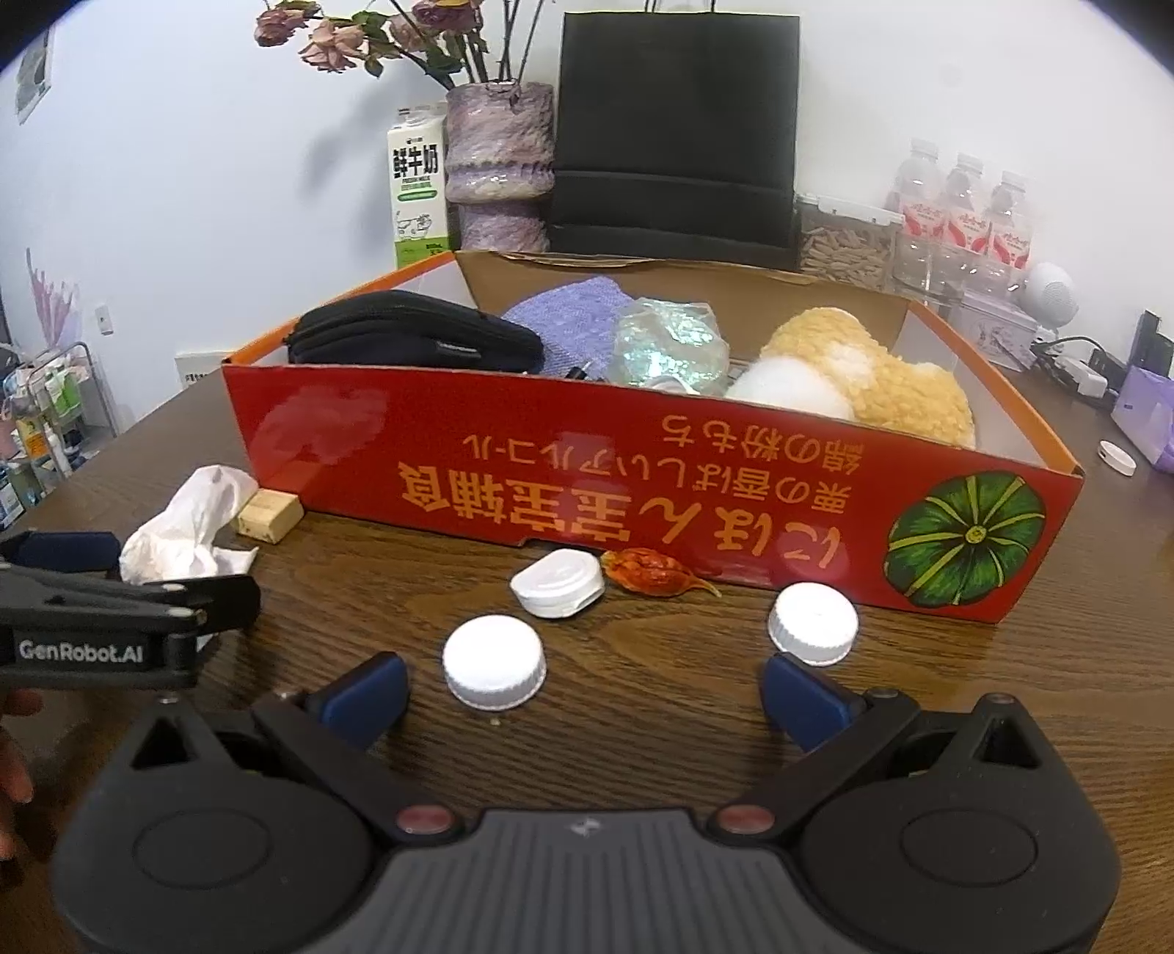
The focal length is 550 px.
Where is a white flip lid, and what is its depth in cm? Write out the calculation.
Position in the image: (560, 583)
Edge pixels: (523, 608), (599, 560)
Size in the image = √((599 − 523)² + (608 − 560)²) = 90 px
Actual size ≈ 2.9 cm
Distance from the camera = focal length × actual size / size in the image = 550 × 2.9 / 90 = 17.7 cm
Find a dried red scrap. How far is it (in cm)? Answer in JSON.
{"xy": [651, 572], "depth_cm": 18.0}
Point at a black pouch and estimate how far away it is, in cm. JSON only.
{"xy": [412, 337], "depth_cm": 20.0}
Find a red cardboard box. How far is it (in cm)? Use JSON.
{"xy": [587, 477], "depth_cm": 17.3}
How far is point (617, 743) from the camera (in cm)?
14.4
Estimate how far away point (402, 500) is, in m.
0.201
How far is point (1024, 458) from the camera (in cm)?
16.0
